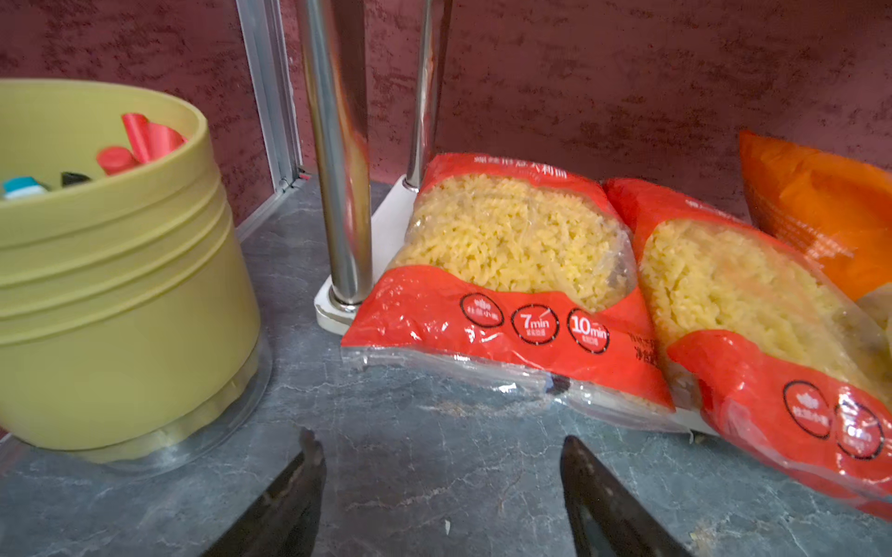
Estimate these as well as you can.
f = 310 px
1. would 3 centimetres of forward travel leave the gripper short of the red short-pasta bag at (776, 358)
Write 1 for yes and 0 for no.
1
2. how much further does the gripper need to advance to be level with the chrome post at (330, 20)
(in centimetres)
About 7.3 centimetres, forward only.
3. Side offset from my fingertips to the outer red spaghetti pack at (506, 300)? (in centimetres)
It comes to 3.4 centimetres right.
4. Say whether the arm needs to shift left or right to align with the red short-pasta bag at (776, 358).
Right for the red short-pasta bag at (776, 358).
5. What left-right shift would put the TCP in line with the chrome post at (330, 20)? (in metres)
0.037 metres left or so.
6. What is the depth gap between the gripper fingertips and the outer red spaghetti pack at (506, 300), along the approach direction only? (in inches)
2.9 inches more.
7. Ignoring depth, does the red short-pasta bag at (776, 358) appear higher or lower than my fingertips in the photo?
The red short-pasta bag at (776, 358) is higher in the photo.
